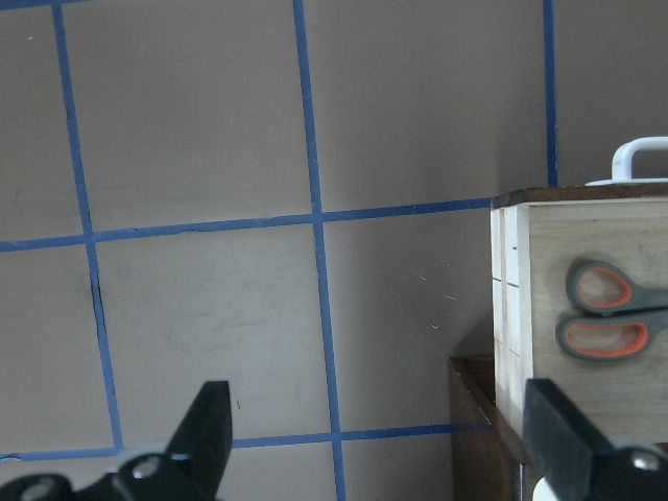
The Euclidean distance from the gripper fingertips to the scissors at (631, 312) is 29.1 cm.
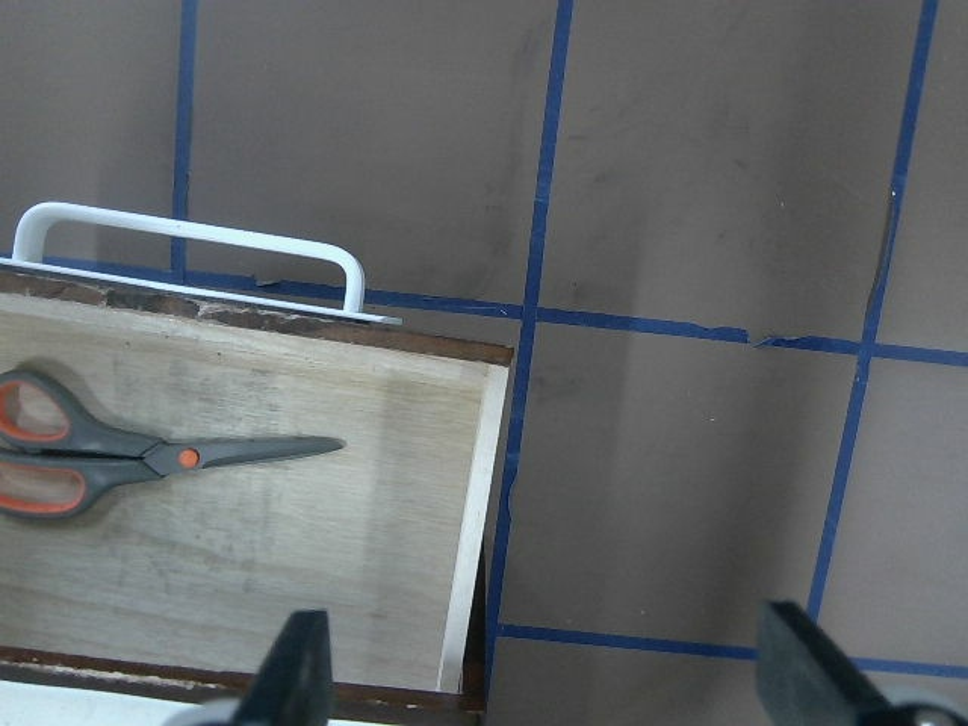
The Euclidean distance from the gripper fingertips to the scissors at (71, 457) is 29.9 cm.
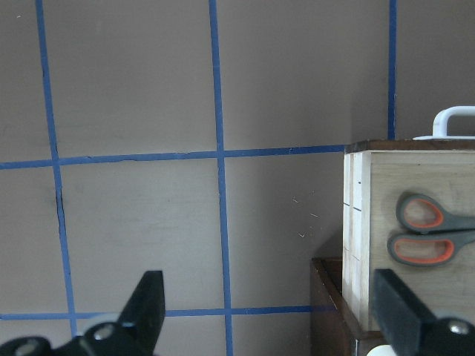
The Euclidean distance from the gripper fingertips to the scissors at (444, 233) is 27.7 cm.
